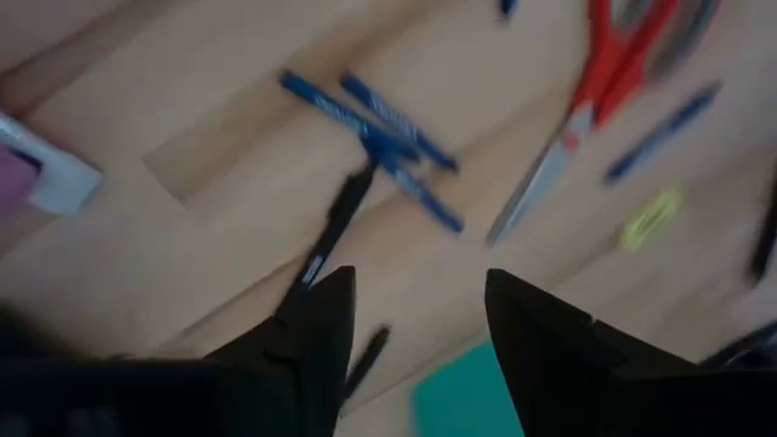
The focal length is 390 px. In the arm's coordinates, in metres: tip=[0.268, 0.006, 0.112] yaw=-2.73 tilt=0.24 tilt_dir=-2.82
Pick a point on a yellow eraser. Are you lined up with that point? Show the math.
Yellow eraser: pixel (659, 211)
Going straight down, the gripper lands at: (355, 177)
Error right in the image ≈ 0.224 m
Error up in the image ≈ -0.041 m
Image right, in the arm's axes = (cos(yaw), sin(yaw)) = (cos(-2.73), sin(-2.73)) = (-0.916, -0.400)
Image up, in the arm's axes = (-sin(yaw), cos(yaw)) = (0.400, -0.916)
Move = error right · image right + error up · image up = 0.224 · (-0.916, -0.400) + (-0.041) · (0.400, -0.916) = (-0.222, -0.052) m
Goal = tip + move = (0.268, 0.006) + (-0.222, -0.052) = (0.046, -0.046) m
Distance to move = √((-0.222)² + (-0.052)²) = 0.228 m
Lined up (within 0.02 m)? 0.228 ≥ 0.02, so no
